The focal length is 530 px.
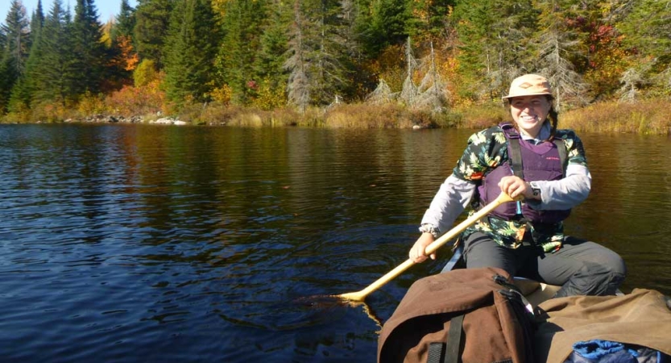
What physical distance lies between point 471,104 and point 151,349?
3874cm

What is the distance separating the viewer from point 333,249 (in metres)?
6.47

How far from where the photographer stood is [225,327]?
4.24m

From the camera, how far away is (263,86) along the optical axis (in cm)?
4931

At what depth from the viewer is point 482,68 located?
40188 millimetres

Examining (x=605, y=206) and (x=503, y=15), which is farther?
(x=503, y=15)

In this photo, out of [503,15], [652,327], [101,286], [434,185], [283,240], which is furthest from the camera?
[503,15]

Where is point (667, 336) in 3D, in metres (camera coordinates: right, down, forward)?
(1.46, 0.68, 2.34)

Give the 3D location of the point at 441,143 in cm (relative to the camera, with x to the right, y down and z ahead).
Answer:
(432, -152, 2162)

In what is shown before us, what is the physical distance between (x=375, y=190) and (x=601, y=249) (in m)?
7.16

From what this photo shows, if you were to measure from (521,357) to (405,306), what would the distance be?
0.59 m

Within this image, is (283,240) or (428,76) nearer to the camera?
(283,240)

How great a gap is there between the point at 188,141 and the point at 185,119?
26555 millimetres

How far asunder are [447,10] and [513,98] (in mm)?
52798

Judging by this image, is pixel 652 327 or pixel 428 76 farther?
pixel 428 76

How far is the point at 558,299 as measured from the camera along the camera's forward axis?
9.64ft

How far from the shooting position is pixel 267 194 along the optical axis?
1034 centimetres

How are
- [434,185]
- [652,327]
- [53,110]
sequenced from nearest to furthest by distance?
[652,327], [434,185], [53,110]

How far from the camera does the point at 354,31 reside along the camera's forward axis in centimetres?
4866

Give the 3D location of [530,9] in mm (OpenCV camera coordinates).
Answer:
(13903, -12266, 37938)

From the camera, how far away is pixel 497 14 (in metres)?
37.6

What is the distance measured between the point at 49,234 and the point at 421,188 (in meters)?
6.72

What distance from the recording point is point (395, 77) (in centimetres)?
4734
